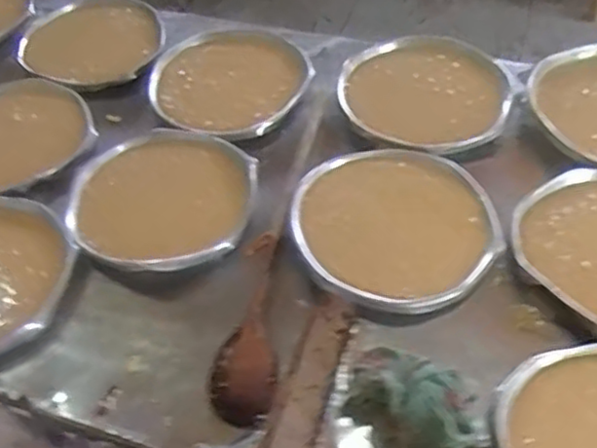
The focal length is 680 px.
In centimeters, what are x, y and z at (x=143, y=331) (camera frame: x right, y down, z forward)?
(-15.5, 10.8, 67.1)

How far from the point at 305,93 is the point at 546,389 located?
450 mm

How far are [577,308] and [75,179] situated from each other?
1.777 ft

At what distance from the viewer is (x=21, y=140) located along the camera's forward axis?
82.2 centimetres

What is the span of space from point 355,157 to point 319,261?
0.144 m

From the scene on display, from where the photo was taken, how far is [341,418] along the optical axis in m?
0.572

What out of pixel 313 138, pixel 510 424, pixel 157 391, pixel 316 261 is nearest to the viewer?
pixel 510 424

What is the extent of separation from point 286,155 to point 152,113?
196 mm

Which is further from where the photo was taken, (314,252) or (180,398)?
(314,252)

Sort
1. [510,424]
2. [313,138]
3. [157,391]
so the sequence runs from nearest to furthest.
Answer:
1. [510,424]
2. [157,391]
3. [313,138]

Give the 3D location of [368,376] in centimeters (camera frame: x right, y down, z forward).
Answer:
(5.8, 12.6, 56.1)

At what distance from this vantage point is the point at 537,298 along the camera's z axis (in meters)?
0.636

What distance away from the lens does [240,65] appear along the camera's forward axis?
0.881m

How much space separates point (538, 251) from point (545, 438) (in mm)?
194

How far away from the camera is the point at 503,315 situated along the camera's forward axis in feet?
2.085

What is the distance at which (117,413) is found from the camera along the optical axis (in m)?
0.588

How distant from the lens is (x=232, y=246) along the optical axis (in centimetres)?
68.9

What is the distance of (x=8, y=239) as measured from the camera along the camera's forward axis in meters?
0.711

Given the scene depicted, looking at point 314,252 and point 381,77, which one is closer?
point 314,252

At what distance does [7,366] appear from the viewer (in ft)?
2.054

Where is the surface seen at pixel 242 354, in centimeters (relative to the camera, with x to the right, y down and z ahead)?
(-4.9, 11.5, 59.5)

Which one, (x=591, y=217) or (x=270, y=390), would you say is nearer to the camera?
(x=270, y=390)

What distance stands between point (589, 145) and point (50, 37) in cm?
72.2
